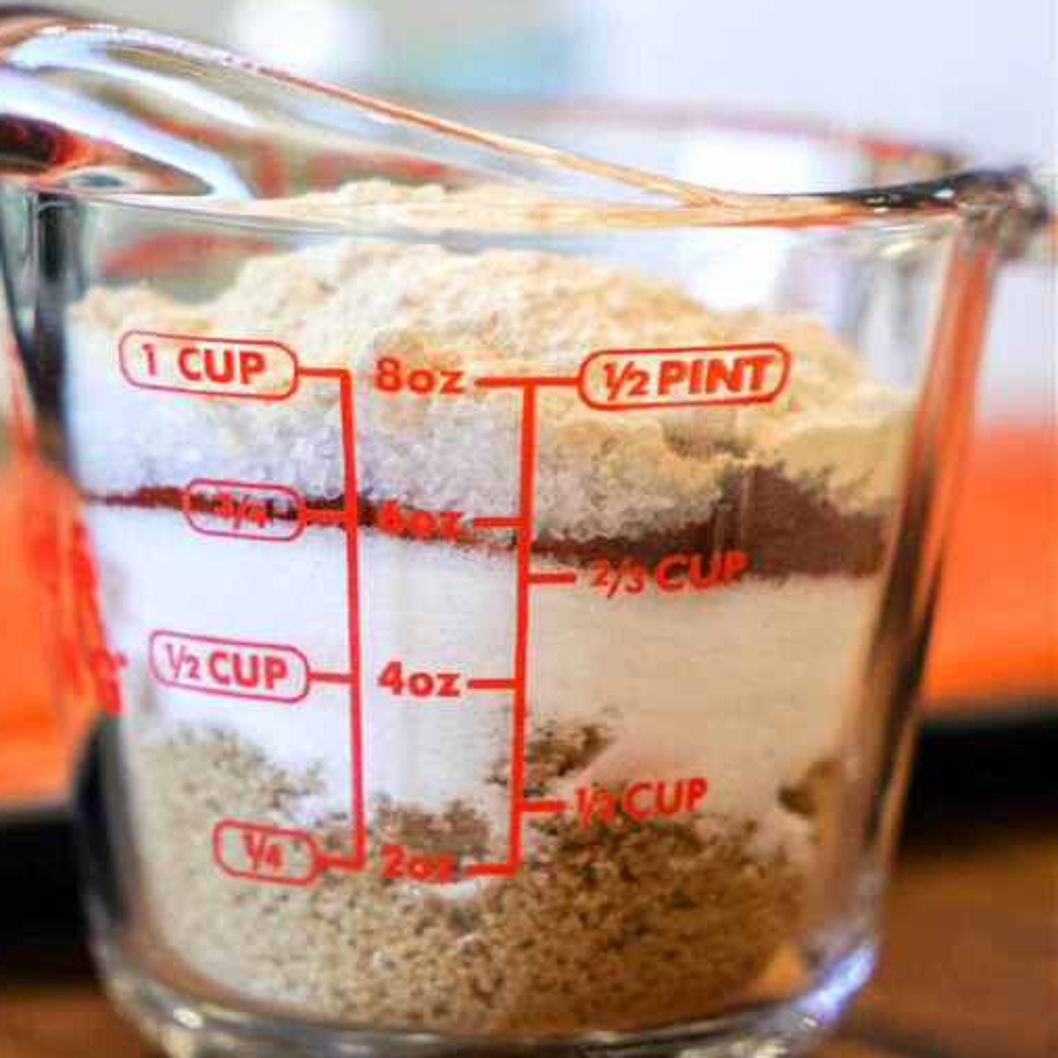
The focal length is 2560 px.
**Edge to edge, how wide is the layered dry ingredient near (x=449, y=604) in centimetres?**
7.9

